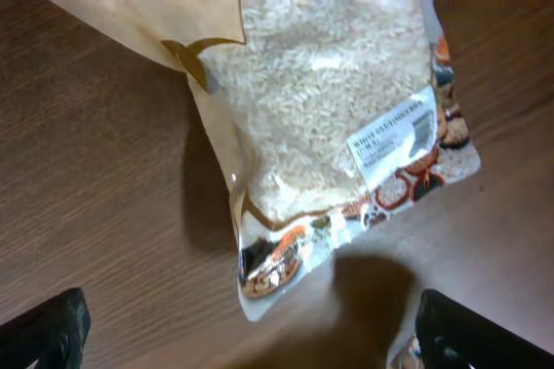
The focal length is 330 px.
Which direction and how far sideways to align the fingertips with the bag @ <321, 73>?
2.8 cm to the right

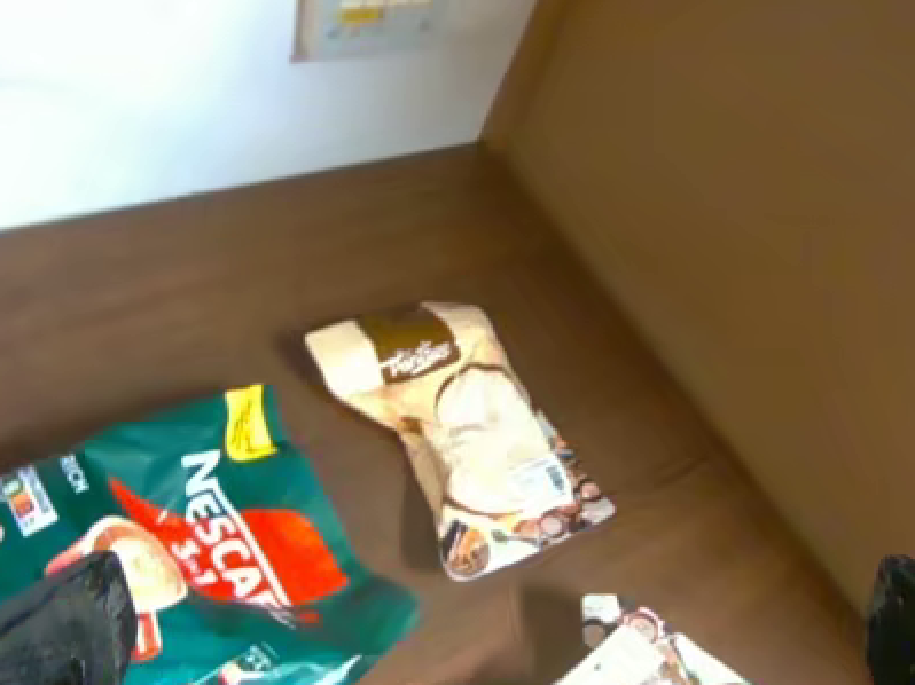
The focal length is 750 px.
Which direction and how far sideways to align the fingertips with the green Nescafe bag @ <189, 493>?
18.4 cm to the left

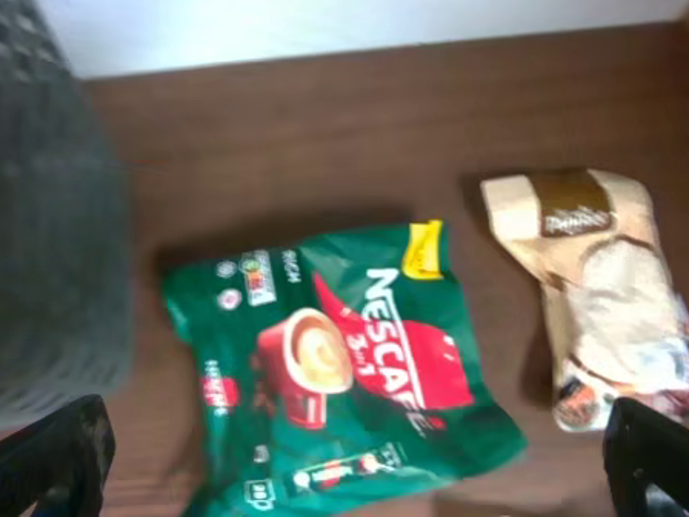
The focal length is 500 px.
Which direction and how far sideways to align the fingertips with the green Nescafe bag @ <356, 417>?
0.4 cm to the left

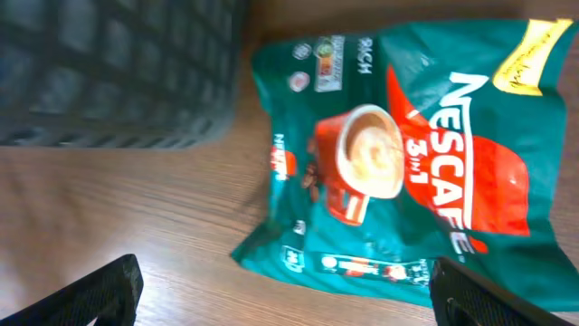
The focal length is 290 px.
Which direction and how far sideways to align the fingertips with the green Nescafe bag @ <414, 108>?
8.6 cm to the right

